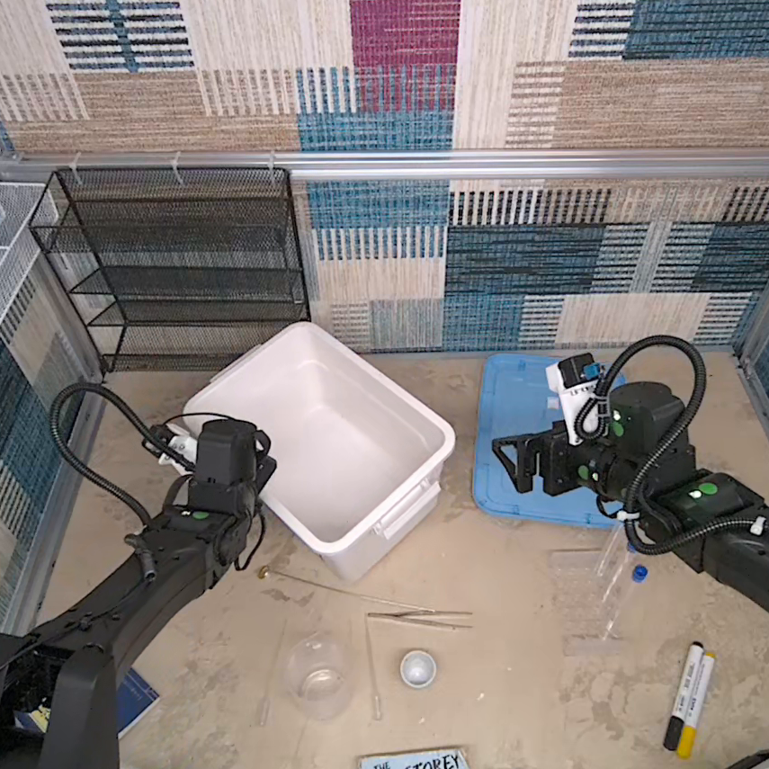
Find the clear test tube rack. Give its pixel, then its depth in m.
(594, 616), 0.909 m
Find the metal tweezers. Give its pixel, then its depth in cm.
(425, 617), 91.8 cm
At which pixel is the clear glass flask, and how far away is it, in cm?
(321, 674), 88.5 cm
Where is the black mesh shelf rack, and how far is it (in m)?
(140, 253), 1.106 m
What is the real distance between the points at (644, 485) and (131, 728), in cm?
66.0
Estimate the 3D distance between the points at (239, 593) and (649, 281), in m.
0.850
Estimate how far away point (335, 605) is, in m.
0.934
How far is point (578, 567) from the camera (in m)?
0.941
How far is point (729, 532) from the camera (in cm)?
55.8
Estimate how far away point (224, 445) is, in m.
0.678
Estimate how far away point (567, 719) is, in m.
0.838
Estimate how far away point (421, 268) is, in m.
1.145
